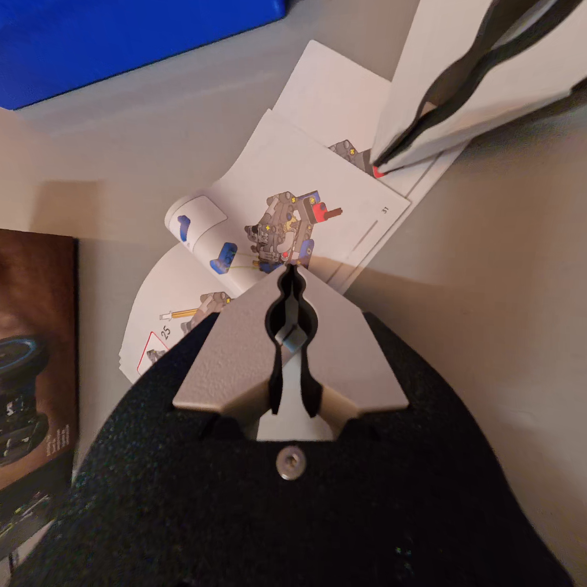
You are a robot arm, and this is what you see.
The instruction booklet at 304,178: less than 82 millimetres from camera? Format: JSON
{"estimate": false}
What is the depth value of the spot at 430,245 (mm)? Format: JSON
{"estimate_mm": 131}
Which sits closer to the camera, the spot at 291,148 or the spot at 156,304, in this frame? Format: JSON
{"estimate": "spot at 291,148"}
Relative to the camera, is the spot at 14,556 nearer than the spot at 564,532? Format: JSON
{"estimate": false}
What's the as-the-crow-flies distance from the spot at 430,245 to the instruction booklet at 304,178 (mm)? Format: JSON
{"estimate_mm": 80}
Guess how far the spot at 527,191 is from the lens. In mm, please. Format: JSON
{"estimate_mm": 116}
